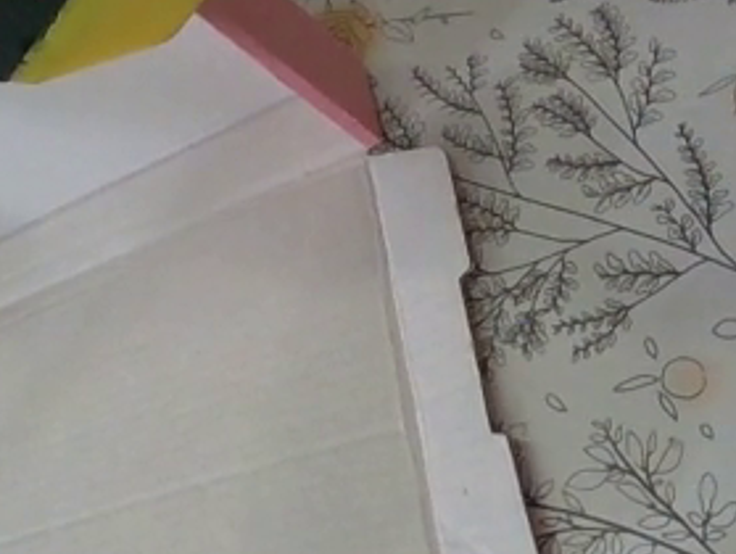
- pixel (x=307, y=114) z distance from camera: 29.3 centimeters
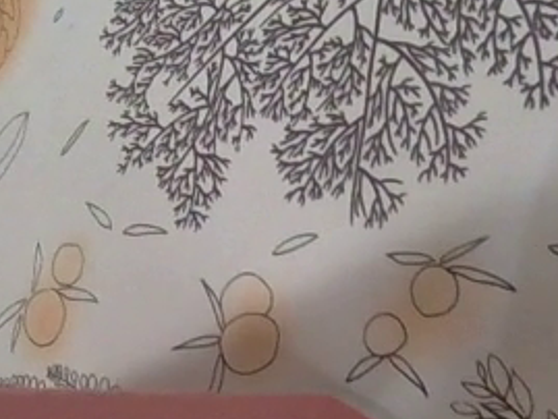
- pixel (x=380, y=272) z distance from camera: 10.8 centimeters
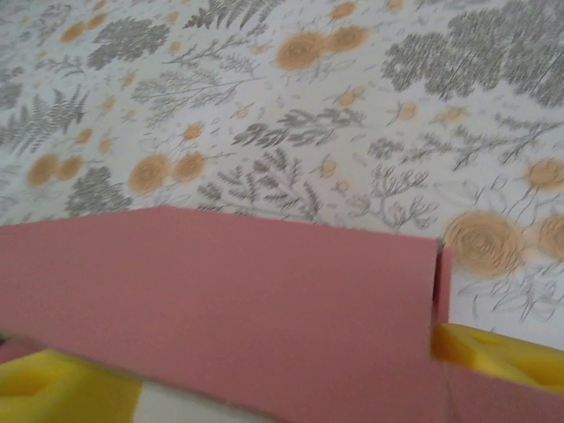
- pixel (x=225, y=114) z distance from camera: 30.3 centimeters
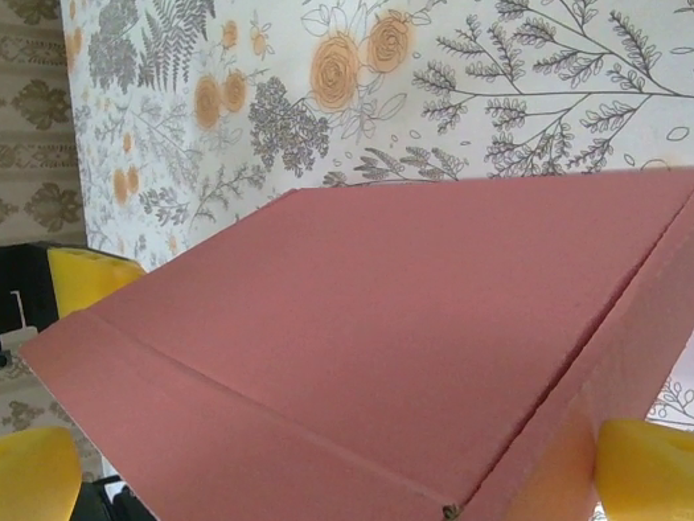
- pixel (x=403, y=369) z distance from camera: 10.3 centimeters
